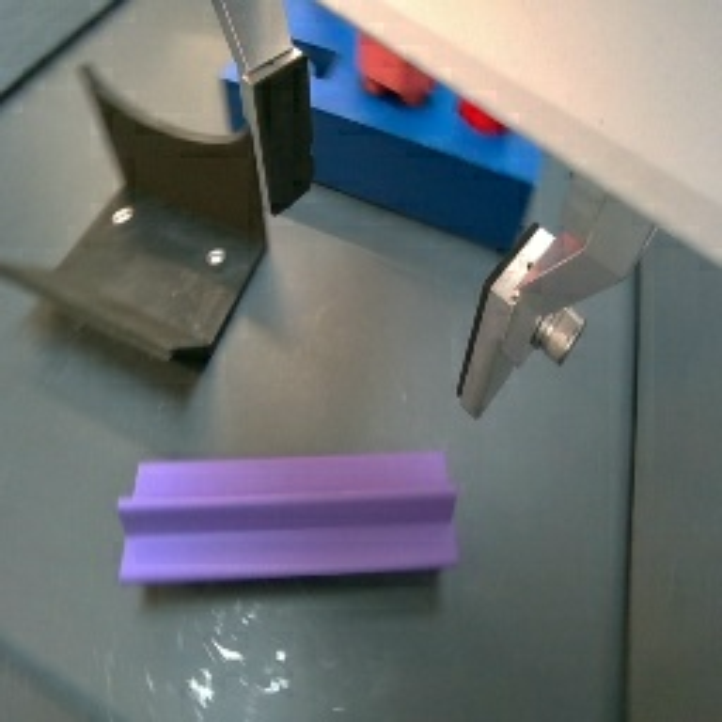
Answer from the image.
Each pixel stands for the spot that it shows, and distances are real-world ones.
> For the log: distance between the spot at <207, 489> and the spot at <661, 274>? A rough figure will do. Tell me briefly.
Just about 30cm.
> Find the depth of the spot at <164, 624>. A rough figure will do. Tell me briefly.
Estimated at 21cm.
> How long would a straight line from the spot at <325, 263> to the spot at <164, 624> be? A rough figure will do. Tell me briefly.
Close to 19cm.
